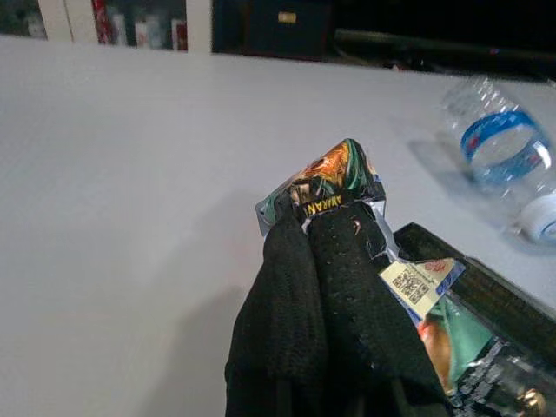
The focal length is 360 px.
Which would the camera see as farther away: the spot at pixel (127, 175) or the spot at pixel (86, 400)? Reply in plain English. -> Of the spot at pixel (127, 175) and the spot at pixel (86, 400), the more remote from the camera is the spot at pixel (127, 175).
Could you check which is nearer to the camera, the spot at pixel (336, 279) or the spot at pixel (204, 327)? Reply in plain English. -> In the comparison between the spot at pixel (336, 279) and the spot at pixel (204, 327), the closer to the camera is the spot at pixel (336, 279).
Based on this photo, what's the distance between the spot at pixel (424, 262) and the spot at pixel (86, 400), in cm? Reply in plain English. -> Going straight from the spot at pixel (424, 262) to the spot at pixel (86, 400) covers 12.1cm.
